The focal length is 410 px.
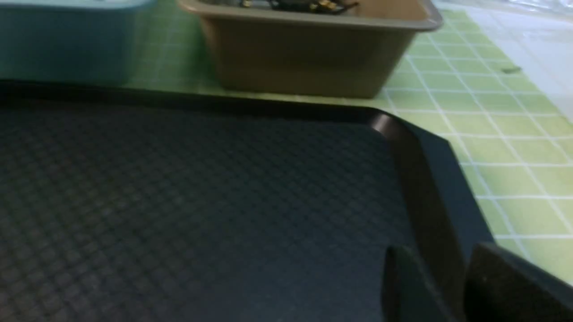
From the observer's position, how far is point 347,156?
1.056 feet

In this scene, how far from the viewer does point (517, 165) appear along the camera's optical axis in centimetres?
33.8

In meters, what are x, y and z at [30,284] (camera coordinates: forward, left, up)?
(0.221, 0.144, -0.063)

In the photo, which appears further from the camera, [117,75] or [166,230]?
[117,75]

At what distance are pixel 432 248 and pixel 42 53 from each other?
0.341m

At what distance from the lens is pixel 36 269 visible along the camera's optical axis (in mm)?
227

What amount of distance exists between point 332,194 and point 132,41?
21.9 centimetres

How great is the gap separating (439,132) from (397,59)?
7.5cm

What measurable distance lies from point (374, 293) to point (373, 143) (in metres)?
0.140

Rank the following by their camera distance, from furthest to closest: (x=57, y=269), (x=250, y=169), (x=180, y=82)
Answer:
(x=180, y=82) > (x=250, y=169) > (x=57, y=269)

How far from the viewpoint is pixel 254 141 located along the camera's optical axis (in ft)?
1.066

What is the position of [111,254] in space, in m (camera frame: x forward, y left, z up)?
(0.239, 0.108, -0.050)

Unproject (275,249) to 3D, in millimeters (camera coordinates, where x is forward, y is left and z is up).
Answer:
(251, 12, -50)

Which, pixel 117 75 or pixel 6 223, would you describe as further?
pixel 117 75

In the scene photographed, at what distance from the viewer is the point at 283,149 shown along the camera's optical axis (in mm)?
321

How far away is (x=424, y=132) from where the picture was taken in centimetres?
32.0

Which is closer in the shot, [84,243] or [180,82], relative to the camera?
[84,243]

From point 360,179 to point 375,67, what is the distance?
0.385 feet

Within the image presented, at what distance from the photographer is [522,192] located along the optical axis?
1.032 ft

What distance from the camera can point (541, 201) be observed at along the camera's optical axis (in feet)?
1.014

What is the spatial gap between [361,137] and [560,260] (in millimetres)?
164

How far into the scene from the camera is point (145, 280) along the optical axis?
0.228 metres

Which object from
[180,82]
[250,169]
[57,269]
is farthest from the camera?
[180,82]
